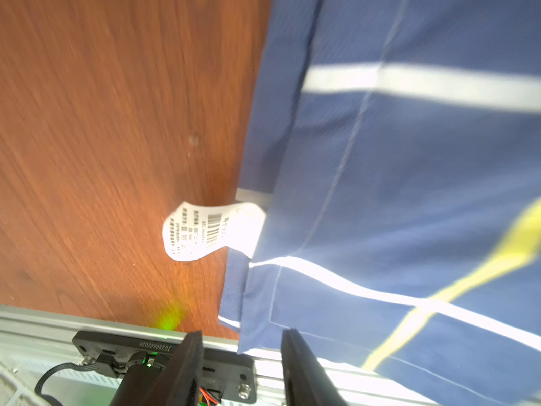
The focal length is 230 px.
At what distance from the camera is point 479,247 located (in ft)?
0.385

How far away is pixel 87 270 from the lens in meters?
0.189

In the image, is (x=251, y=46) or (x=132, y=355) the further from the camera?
(x=132, y=355)

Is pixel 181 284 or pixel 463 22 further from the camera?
pixel 181 284

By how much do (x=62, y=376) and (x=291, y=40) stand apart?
0.363 m

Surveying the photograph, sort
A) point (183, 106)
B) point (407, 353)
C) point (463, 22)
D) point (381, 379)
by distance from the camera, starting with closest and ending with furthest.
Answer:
point (463, 22) < point (183, 106) < point (407, 353) < point (381, 379)

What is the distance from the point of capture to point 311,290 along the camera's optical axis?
0.534 feet

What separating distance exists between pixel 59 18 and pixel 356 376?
0.995 feet

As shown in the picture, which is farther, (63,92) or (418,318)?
(418,318)

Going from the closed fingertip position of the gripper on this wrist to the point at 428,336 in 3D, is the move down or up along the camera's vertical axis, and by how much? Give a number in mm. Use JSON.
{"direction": "down", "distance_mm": 33}

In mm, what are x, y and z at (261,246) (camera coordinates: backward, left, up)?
(-148, 7, -27)

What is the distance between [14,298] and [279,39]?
374mm

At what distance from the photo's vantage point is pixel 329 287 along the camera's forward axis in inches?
6.22

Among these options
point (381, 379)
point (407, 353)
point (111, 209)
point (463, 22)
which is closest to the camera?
point (463, 22)

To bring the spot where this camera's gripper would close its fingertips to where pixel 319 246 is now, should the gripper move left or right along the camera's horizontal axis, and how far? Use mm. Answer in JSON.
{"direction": "right", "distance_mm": 39}

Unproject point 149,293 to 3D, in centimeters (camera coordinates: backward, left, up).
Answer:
(-19.3, 11.0, -7.7)

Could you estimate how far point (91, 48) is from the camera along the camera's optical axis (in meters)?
0.102

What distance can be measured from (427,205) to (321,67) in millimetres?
73

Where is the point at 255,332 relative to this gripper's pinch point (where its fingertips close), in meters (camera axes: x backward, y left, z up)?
(-0.091, 0.002, -0.048)

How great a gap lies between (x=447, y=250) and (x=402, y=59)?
8.6 cm

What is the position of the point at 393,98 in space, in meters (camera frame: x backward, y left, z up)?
(-0.096, -0.048, 0.039)

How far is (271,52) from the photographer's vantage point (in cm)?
9.8

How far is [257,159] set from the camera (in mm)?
123

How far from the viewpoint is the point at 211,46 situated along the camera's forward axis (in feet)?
0.324

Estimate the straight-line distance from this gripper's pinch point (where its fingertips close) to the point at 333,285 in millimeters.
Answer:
80

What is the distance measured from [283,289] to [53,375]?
28.2 cm

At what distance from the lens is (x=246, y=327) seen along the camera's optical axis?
180 mm
